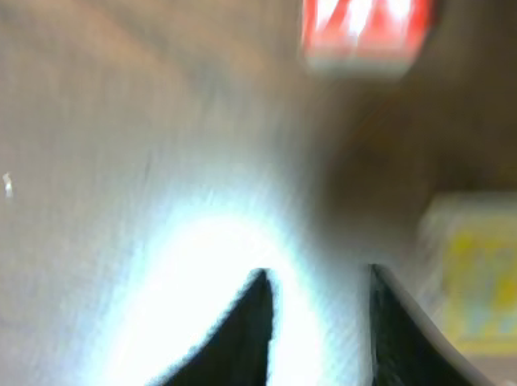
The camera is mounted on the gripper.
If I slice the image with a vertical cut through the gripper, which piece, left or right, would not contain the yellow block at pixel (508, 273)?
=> left
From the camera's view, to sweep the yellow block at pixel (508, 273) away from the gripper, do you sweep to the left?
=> no
